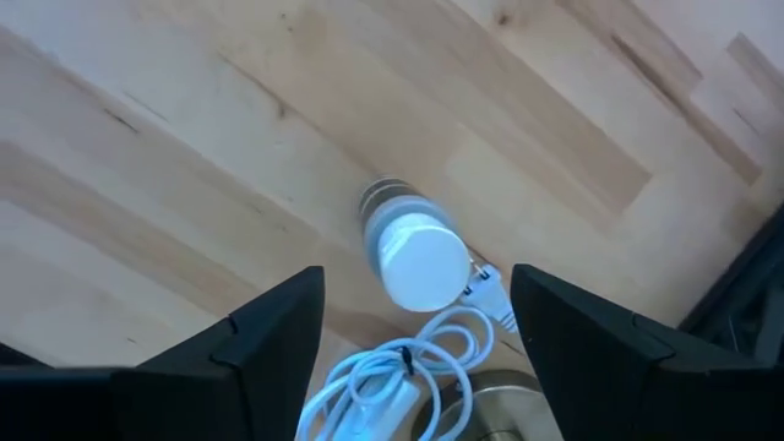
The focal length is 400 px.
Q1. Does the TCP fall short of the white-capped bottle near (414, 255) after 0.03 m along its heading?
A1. no

